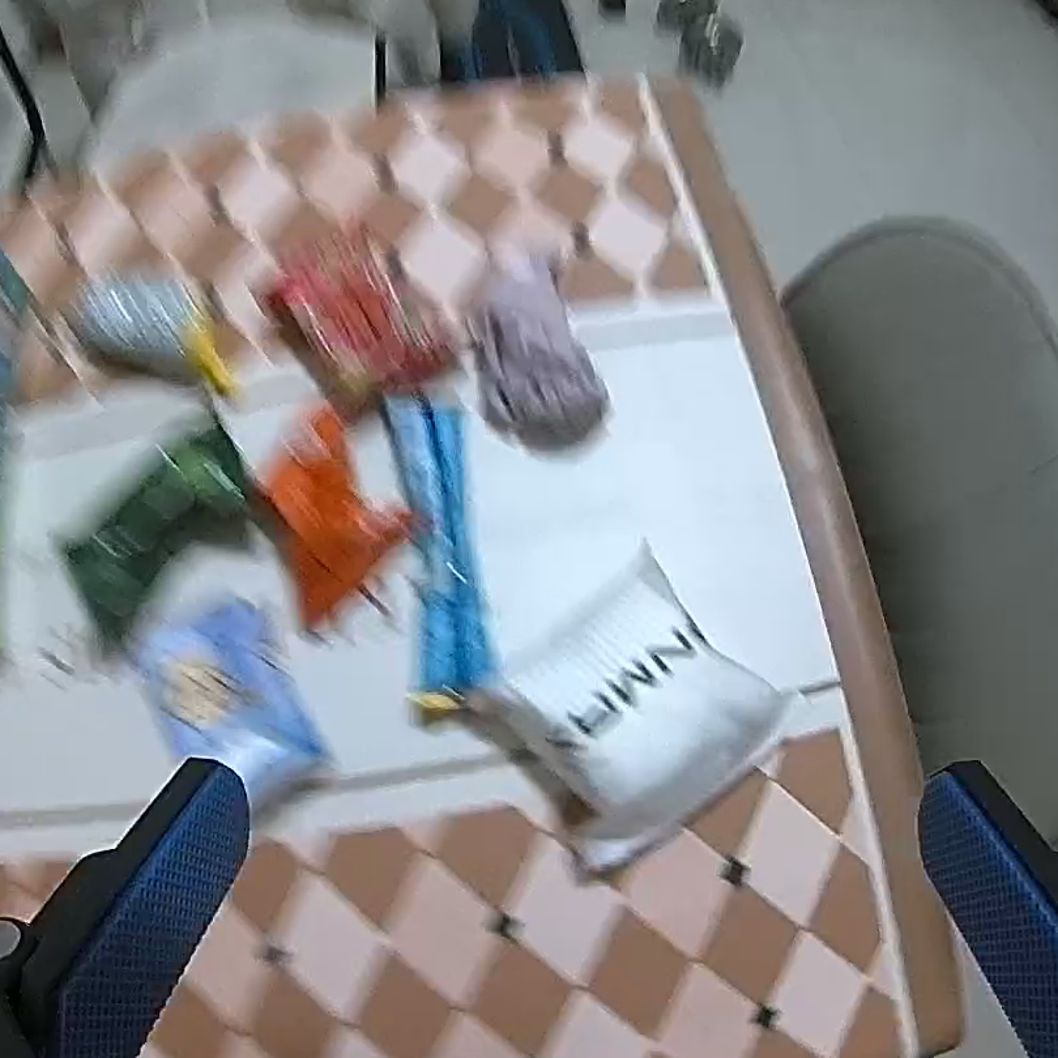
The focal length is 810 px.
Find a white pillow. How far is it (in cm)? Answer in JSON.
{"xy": [628, 705], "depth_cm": 38.0}
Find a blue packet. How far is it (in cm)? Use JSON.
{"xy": [222, 699], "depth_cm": 37.8}
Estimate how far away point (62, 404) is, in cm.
42.1
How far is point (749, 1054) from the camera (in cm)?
34.7
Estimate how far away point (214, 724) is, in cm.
37.4
